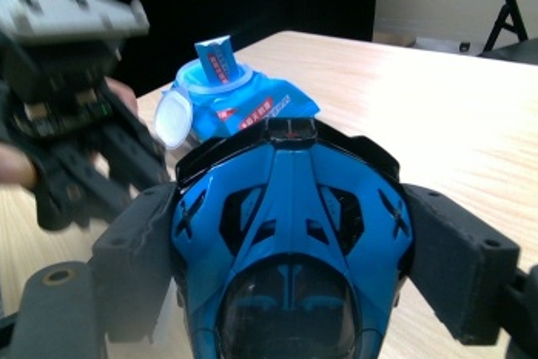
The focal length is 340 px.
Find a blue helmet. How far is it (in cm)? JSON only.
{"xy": [292, 227], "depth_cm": 7.3}
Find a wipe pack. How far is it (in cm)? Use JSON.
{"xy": [222, 96], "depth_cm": 35.1}
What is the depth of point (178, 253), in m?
0.078
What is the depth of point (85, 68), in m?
0.149
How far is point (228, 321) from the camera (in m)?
0.075
